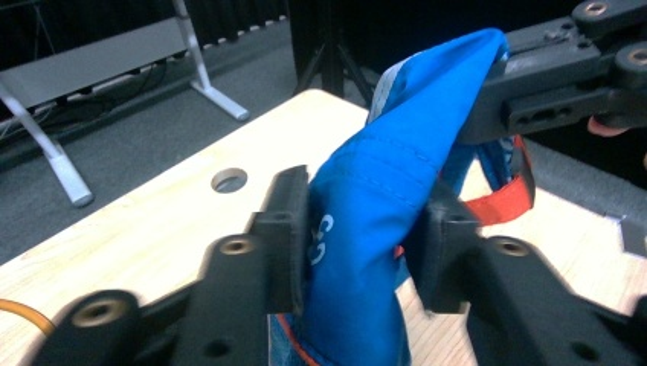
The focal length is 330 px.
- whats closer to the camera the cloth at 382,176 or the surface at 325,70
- the cloth at 382,176
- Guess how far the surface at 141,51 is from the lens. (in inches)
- ~58.4 in
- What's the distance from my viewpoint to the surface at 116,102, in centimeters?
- ~175.4 cm
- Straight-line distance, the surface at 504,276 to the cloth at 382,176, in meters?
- ~0.039 m
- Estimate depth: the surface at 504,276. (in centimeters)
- ~6.1 cm
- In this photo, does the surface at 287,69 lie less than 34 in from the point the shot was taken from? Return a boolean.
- false
